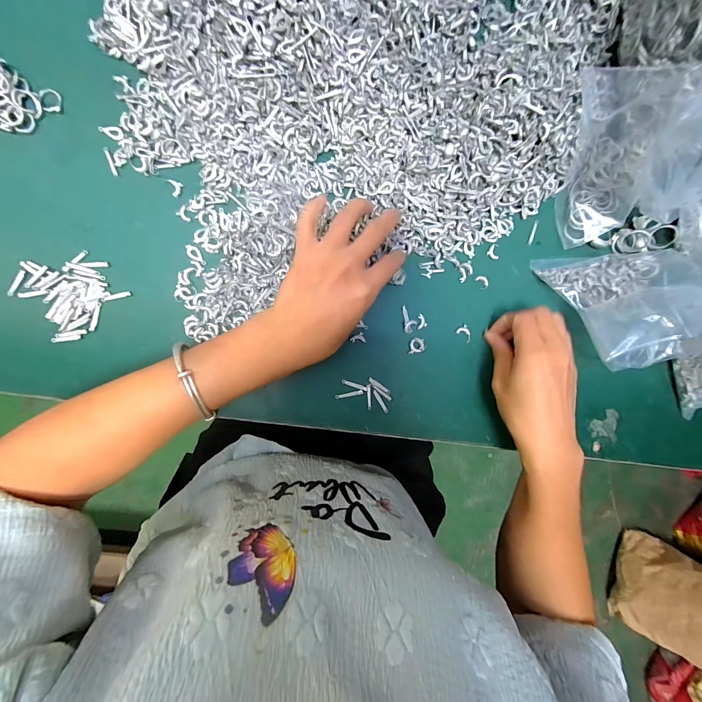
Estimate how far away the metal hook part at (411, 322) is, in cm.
29.6
